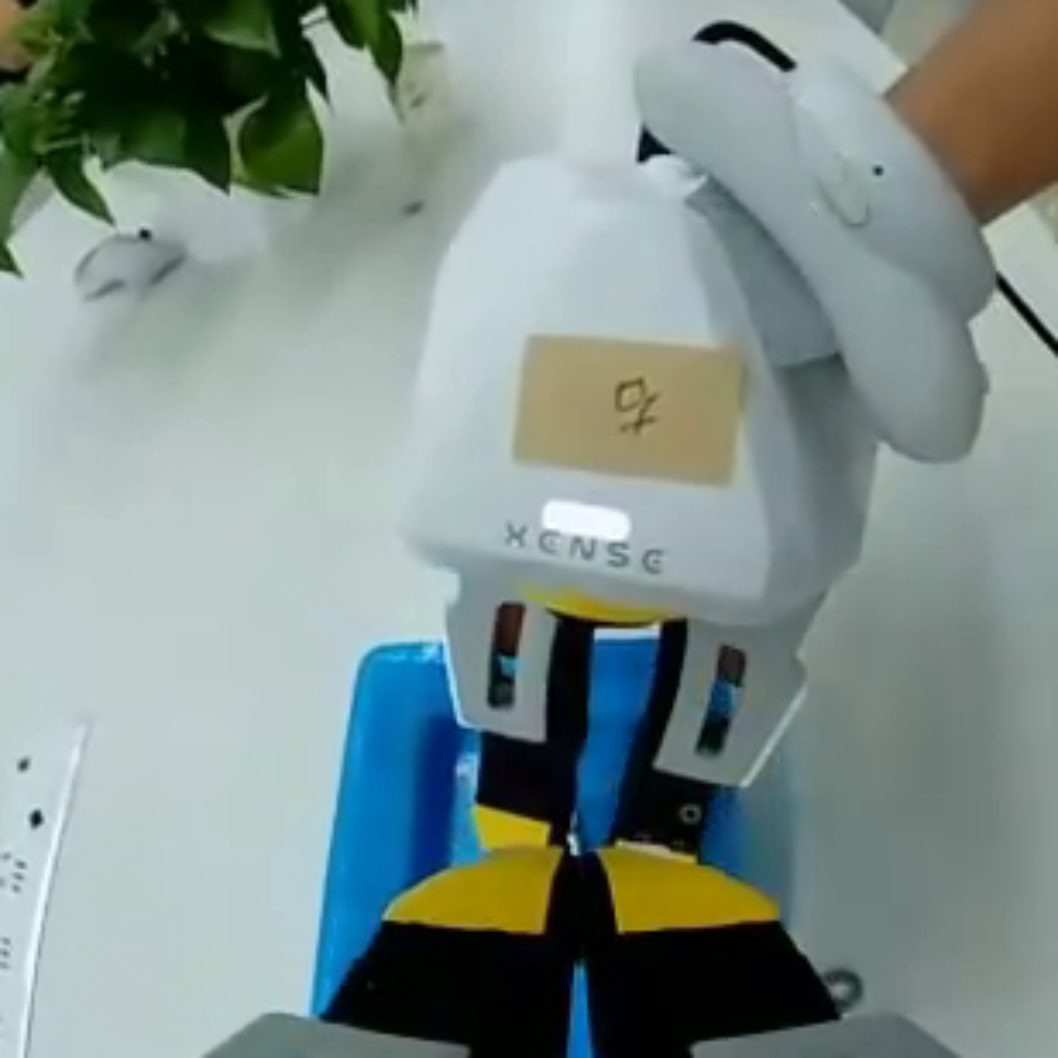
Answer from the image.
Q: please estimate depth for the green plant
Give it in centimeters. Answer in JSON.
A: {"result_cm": 33.1}
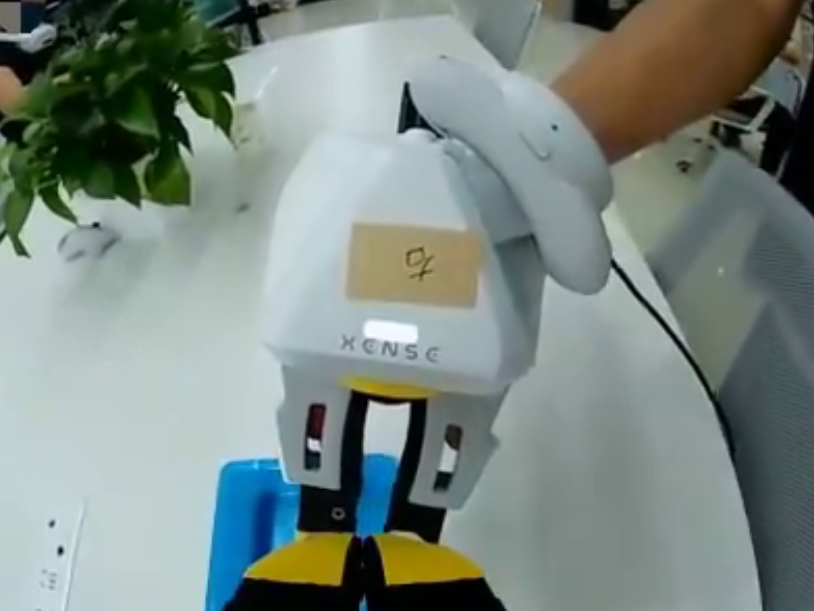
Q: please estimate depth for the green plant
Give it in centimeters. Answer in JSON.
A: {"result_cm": 40.2}
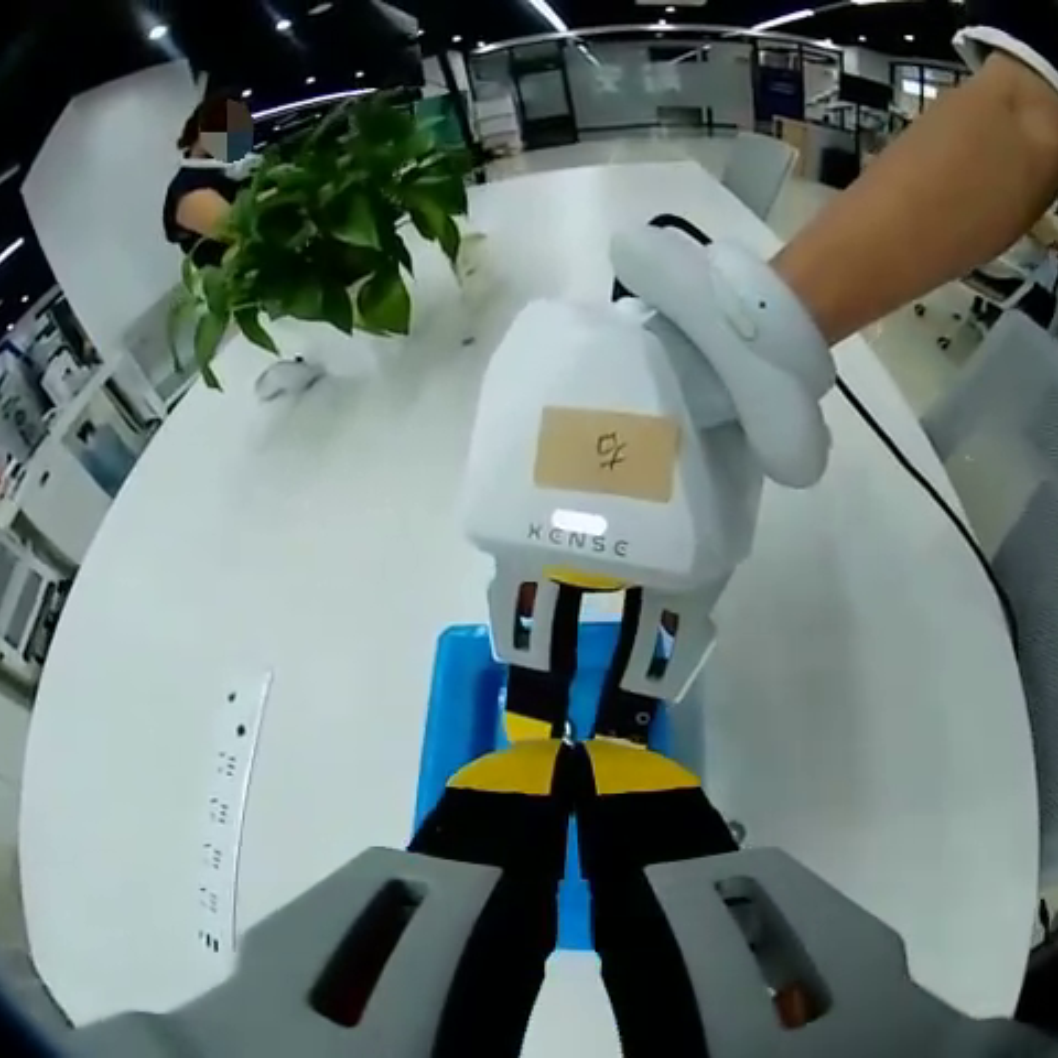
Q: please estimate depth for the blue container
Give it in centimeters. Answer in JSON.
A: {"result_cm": 24.7}
